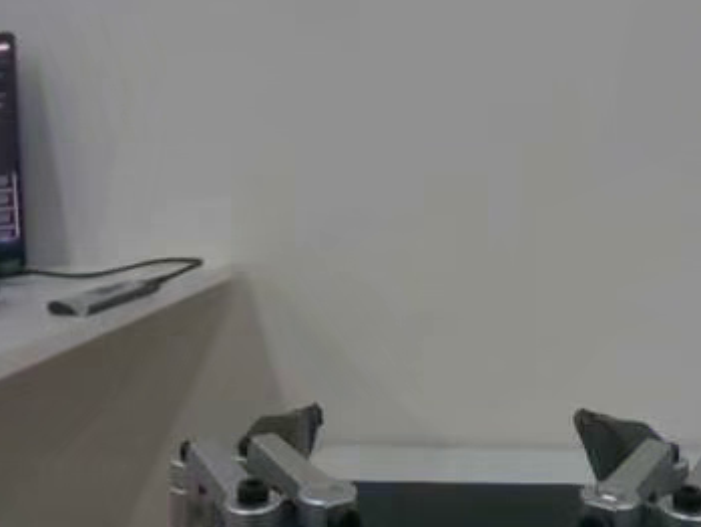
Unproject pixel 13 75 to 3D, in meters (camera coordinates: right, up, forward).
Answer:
(-0.360, 0.202, 0.752)

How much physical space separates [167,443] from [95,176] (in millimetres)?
314

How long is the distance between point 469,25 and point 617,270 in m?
0.276

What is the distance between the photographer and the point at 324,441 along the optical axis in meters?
0.735

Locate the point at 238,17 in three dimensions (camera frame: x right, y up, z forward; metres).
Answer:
(-0.112, 0.250, 0.687)

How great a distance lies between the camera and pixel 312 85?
0.675 m

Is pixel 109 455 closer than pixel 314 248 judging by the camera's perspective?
No

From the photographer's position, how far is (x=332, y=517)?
0.498 ft

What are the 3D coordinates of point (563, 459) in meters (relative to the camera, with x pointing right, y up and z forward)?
(0.207, -0.190, 0.624)

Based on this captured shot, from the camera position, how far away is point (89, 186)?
76.6 cm

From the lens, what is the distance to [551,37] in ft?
1.972

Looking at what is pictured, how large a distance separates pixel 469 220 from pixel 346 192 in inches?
5.07

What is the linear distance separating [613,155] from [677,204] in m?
0.075

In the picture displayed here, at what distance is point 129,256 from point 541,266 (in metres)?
0.450

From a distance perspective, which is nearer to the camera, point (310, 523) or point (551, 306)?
point (310, 523)

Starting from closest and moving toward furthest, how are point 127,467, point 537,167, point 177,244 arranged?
point 537,167 < point 177,244 < point 127,467

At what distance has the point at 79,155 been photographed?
764 millimetres

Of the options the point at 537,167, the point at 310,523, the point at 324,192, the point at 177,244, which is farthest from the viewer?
the point at 177,244

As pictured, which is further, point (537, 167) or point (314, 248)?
point (314, 248)

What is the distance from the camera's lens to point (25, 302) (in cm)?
58.7

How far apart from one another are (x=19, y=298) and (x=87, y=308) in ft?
0.436

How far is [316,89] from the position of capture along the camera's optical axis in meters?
0.674

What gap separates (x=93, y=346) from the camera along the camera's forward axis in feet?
2.618
